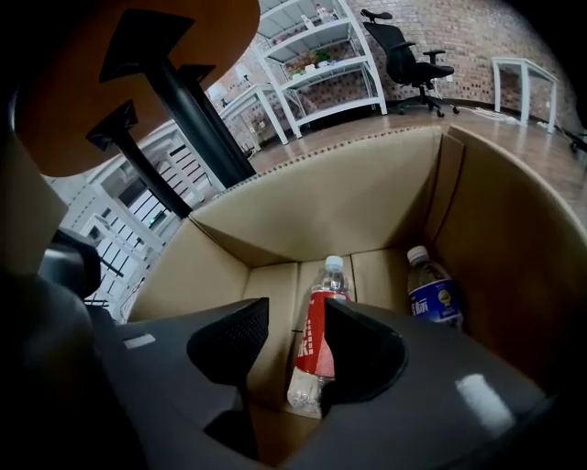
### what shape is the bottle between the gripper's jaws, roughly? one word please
cylindrical

### For my depth test, please say which of the point at (367, 194) and pixel (343, 133) is the farther object.
pixel (343, 133)

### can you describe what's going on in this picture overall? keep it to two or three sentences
a gripper is reaching into a tan container that holds two plastic bottles, one with a red label between the jaws and one with a blue label off to the right. behind it is a room with a wooden floor, a brick wall, white shelves and a black office chair. the view is tilted, with dark edges around it.

### Determine whether the red-labelled bottle at (319, 334) is located at a distance greater than 26cm from the camera.
no

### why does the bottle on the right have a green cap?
its cap is actually white, not green.

